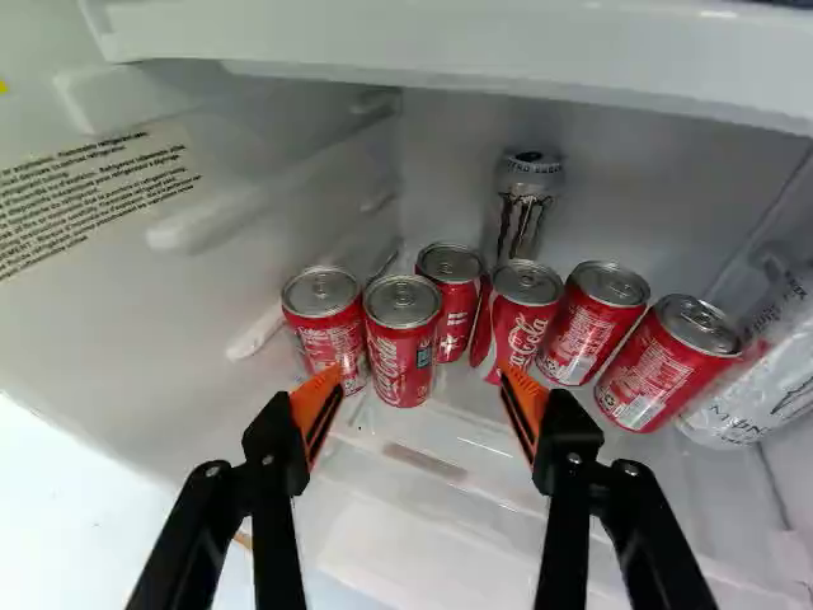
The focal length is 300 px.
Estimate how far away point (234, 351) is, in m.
0.196
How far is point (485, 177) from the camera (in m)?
0.338
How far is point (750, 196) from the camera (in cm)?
27.0
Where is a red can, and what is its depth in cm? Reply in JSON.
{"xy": [402, 351], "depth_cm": 20.0}
